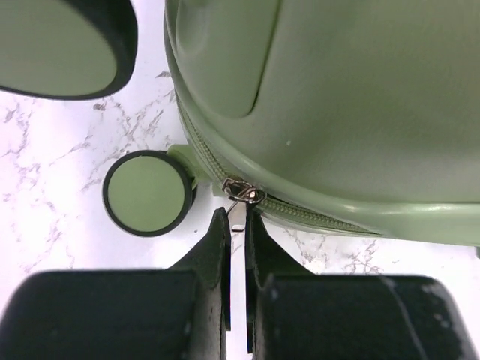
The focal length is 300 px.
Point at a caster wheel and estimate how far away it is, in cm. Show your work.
Pixel: (146, 193)
Edge pixels: (116, 161), (178, 223)
Size in the image = sqrt((178 - 116)^2 + (223 - 161)^2) = 88 px
Physical size: about 5.8 cm
Depth = focal length * physical size / size in the image = 300 * 5.8 / 88 = 19.8 cm
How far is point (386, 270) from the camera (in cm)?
22.8
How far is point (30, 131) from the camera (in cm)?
24.0
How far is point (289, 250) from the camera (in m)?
0.23
